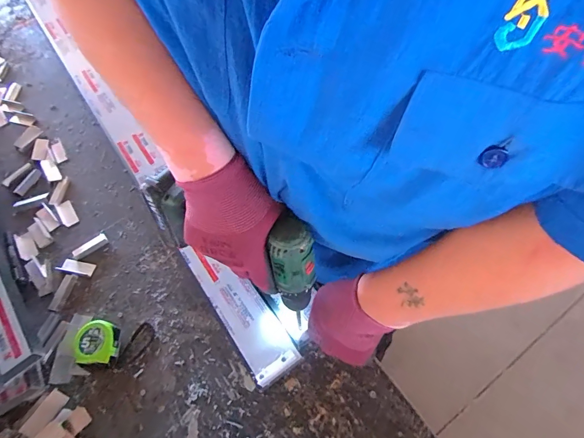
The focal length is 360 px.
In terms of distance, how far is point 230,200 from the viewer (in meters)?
0.355

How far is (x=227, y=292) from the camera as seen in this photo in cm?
59.9

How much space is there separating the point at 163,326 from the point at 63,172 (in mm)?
443

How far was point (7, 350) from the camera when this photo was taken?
0.509 m

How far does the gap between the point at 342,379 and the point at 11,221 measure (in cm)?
71.5

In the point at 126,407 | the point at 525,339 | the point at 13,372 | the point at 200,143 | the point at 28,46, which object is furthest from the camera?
the point at 525,339

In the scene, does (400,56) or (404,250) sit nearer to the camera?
(400,56)

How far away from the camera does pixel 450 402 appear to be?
1211 mm

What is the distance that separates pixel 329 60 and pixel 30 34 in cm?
131.2

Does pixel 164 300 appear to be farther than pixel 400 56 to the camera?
Yes

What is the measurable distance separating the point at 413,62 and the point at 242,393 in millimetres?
525

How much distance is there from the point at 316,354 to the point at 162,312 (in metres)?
0.271

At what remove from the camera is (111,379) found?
0.572 m

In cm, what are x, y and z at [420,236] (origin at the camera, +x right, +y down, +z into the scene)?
(12.1, 1.7, 34.1)

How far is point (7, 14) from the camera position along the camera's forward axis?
45.62 inches

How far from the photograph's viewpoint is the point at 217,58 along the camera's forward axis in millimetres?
263

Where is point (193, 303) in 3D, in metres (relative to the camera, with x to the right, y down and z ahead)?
(-0.171, 0.146, 0.622)

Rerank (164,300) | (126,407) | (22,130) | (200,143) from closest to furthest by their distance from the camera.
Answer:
1. (200,143)
2. (126,407)
3. (164,300)
4. (22,130)

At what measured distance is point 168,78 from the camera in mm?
327

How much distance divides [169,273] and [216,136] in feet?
1.278

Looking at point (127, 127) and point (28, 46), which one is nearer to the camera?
point (127, 127)

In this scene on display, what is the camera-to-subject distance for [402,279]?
0.381 metres

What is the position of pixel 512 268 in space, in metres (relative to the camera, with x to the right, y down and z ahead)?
(0.177, 0.040, 0.289)
